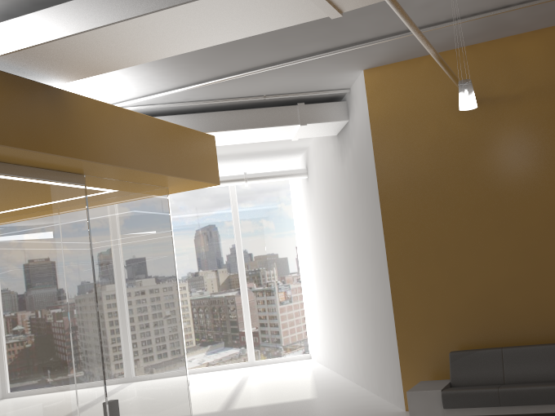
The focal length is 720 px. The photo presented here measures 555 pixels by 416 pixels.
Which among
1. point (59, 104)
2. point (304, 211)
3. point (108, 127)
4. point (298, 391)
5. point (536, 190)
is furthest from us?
point (304, 211)

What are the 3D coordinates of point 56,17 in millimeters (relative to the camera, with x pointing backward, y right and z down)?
(-6182, -1847, -1591)

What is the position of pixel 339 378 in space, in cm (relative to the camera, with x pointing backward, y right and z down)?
(-1301, 114, 311)

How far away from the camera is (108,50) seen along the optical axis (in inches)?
258

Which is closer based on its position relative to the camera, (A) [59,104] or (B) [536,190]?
(A) [59,104]

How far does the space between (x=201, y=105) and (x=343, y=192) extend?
2.74 meters

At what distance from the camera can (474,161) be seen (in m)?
9.01

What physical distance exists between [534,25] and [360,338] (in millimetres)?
5384

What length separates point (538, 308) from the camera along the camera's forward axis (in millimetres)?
8600

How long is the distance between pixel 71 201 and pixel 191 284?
9.29 m

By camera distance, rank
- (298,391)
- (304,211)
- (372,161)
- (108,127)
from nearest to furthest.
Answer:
(108,127) → (372,161) → (298,391) → (304,211)

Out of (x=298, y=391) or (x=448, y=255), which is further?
(x=298, y=391)

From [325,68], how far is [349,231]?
9.92 feet

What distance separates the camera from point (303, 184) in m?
15.7

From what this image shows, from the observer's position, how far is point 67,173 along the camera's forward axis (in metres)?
7.97

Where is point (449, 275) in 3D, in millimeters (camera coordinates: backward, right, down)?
(-9050, 2164, 849)

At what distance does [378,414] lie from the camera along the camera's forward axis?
9.17 metres

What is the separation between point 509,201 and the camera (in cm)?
881

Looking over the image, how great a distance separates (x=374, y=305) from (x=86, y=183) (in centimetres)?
443

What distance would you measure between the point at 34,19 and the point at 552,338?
6599 millimetres

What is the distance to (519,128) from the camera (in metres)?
8.82

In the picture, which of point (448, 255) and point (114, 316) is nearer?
point (114, 316)

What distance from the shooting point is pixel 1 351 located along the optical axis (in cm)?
671
